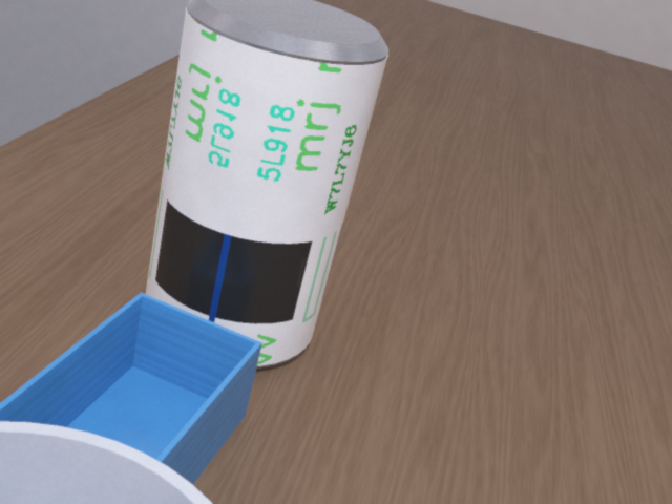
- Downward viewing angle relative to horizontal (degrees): 28 degrees
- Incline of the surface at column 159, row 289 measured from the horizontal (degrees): 90 degrees
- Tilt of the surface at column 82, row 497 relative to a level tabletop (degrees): 90 degrees
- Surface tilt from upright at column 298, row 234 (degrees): 0 degrees
